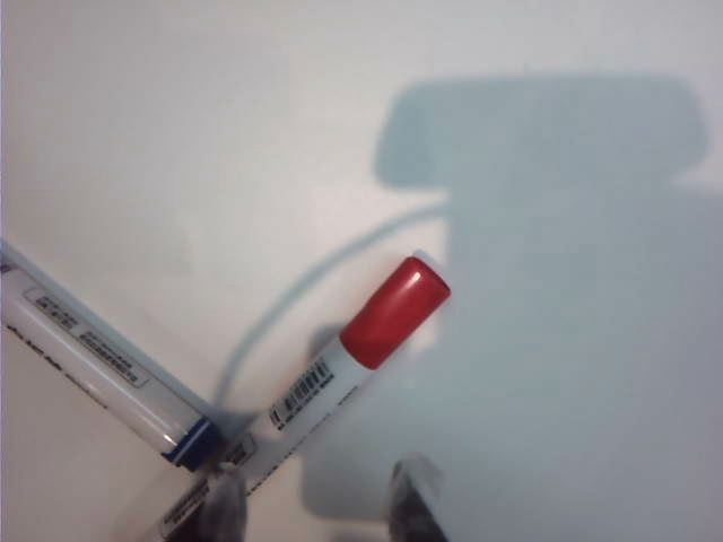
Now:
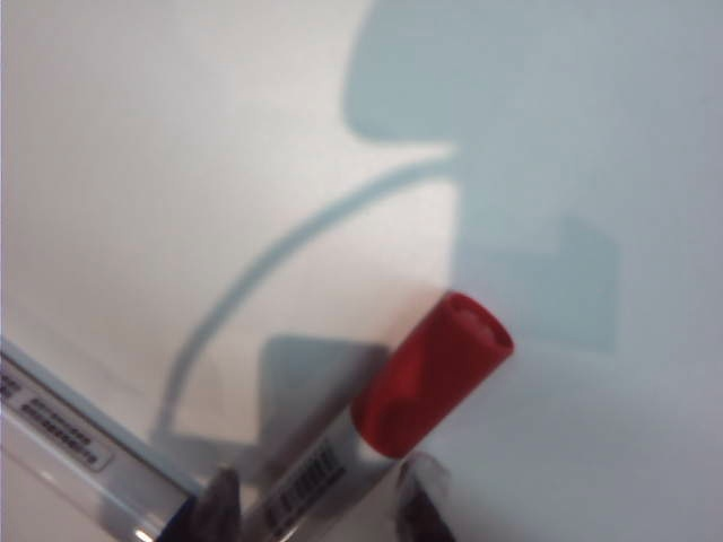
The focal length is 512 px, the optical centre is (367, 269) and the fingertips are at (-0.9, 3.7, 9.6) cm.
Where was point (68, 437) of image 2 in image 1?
[115, 361]
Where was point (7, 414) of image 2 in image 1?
[67, 341]
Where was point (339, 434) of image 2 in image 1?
[331, 352]
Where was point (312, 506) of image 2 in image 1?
[307, 404]
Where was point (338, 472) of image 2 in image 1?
[328, 378]
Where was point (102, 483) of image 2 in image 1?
[138, 397]
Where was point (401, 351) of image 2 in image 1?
[376, 295]
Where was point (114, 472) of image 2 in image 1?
[149, 390]
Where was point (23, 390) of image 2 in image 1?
[80, 324]
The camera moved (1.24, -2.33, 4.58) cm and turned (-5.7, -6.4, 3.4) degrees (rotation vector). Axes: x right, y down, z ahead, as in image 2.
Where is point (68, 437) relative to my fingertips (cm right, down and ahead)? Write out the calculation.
Match in image 1: (115, 361)
Lens distortion: small
With the camera's turn undone = (115, 361) rotated by (5.7, 6.4, -3.4) degrees = (189, 318)
Parallax in x = 189 - 68 = 121 px
Pixels from centre = 189 - 367 = -178 px
Depth = (focal length × move right - pixels from centre × move ahead) / parallax = (512 × 1.24 - (-178) × 4.58) / 121 = (634.88 - (-815.24)) / 121 = 1450.12 / 121 = 12.0 cm
Right of the camera = (x - centre x) × depth / focal length = (68 - 367) × 12.0 / 512 = -7.0 cm
Down from the camera = (y - centre y) × depth / focal length = (437 - 269) × 12.0 / 512 = 3.9 cm
Offset = (right, down, depth) - fingertips = (-7.0, 3.9, 12.0) - (-0.9, 3.7, 9.6) = (-6.1, 0.2, 2.4) cm
Would the fingertips close on that exact spot? no
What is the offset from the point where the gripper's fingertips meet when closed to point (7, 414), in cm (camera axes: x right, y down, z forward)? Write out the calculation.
Match in image 1: (67, 341)
Lens distortion: small
With the camera's turn undone = (67, 341) rotated by (5.7, 6.4, -3.4) degrees = (145, 302)
Parallax in x = 145 - 7 = 138 px
Pixels from centre = 145 - 367 = -222 px
Depth = (focal length × move right - pixels from centre × move ahead) / parallax = (512 × 1.24 - (-222) × 4.58) / 138 = (634.88 - (-1016.76)) / 138 = 1651.64 / 138 = 12.0 cm
Right of the camera = (x - centre x) × depth / focal length = (7 - 367) × 12.0 / 512 = -8.4 cm
Down from the camera = (y - centre y) × depth / focal length = (414 - 269) × 12.0 / 512 = 3.4 cm
Offset = (right, down, depth) - fingertips = (-8.4, 3.4, 12.0) - (-0.9, 3.7, 9.6) = (-7.5, -0.3, 2.4) cm
Would the fingertips close on that exact spot? no
